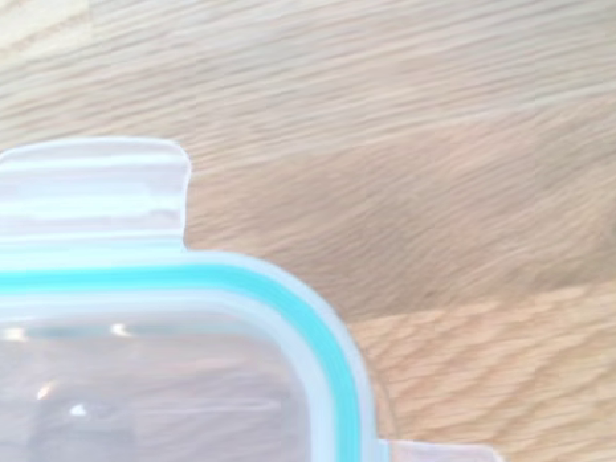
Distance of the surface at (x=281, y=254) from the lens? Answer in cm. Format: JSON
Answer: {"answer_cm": 23.3}
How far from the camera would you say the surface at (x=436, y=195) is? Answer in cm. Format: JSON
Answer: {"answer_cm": 22.8}
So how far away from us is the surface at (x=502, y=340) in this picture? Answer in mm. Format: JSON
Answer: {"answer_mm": 220}
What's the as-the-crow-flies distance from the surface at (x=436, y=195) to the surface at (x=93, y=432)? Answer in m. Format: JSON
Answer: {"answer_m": 0.121}
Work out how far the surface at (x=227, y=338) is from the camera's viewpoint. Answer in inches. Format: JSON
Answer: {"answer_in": 9.1}
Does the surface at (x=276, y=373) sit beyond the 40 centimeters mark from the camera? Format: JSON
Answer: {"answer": false}
